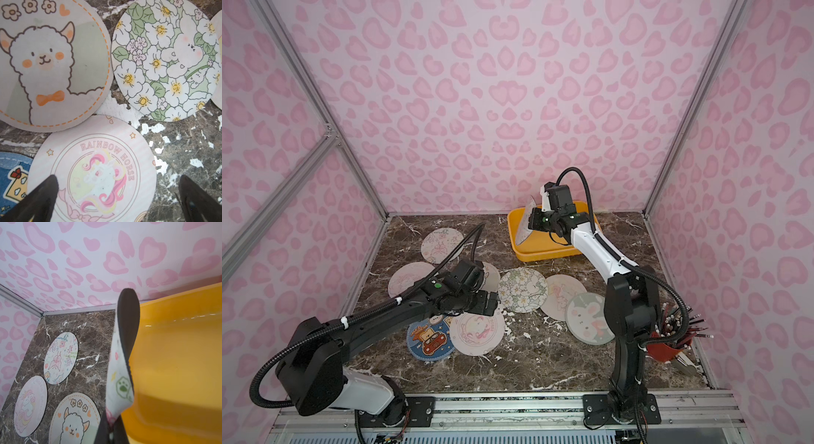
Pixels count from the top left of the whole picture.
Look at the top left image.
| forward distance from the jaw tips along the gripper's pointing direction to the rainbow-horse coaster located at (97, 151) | 71 mm |
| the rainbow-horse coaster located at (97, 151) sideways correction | left 30 mm |
